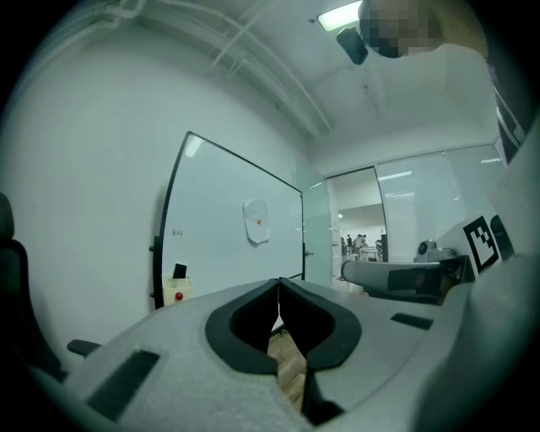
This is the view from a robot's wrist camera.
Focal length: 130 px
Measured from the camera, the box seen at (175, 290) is 38.7 cm away.
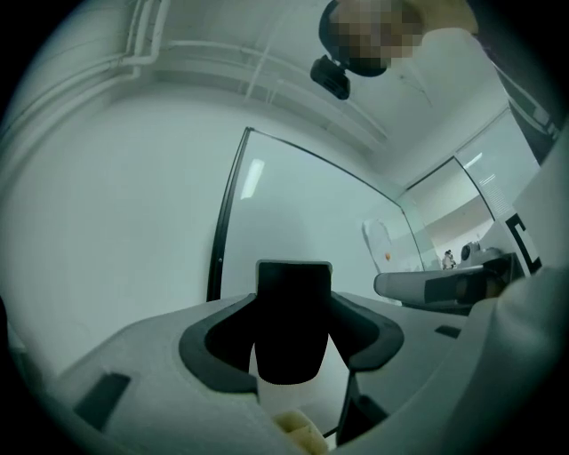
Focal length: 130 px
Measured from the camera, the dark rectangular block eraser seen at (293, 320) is 9.3 cm away.
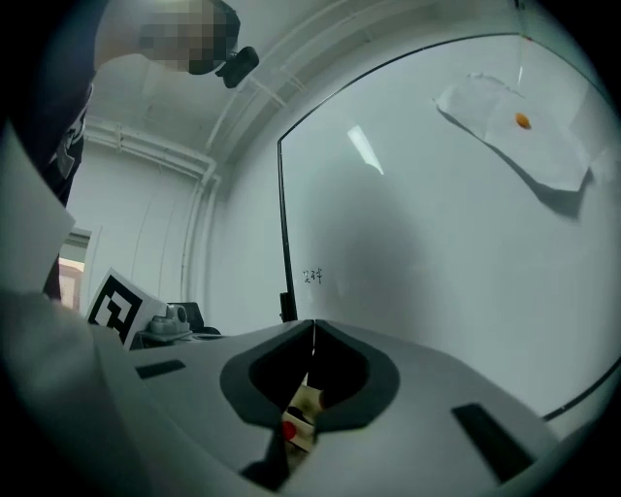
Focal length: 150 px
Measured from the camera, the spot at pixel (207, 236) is 161.6 cm away.
